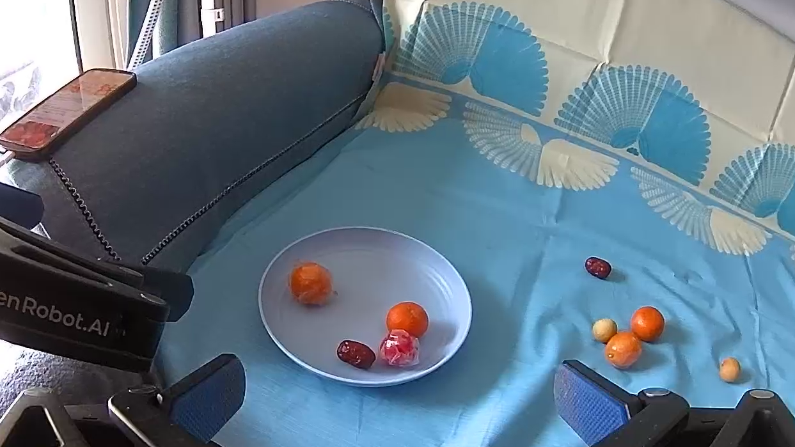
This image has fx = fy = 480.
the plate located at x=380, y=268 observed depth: 49 centimeters
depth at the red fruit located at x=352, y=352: 39 centimeters
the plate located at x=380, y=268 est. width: 19 centimeters
